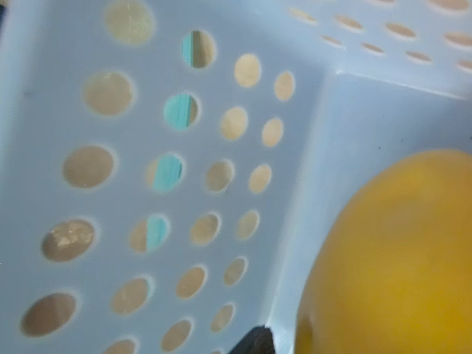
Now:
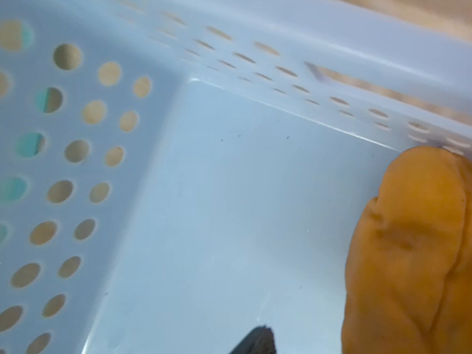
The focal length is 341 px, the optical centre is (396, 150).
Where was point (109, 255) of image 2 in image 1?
[262, 300]
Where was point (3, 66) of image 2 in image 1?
[120, 64]
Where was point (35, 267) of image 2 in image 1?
[185, 326]
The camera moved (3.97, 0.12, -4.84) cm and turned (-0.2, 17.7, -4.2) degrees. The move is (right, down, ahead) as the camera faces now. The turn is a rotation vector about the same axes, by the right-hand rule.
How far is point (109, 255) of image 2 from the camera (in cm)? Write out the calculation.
In image 1: (262, 300)
Lens distortion: small, but non-square pixels can throw off triangulation
Estimated depth ≈ 14.8 cm
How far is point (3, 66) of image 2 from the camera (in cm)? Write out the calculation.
In image 1: (120, 64)
Lens distortion: small, but non-square pixels can throw off triangulation
Estimated depth ≈ 9.7 cm
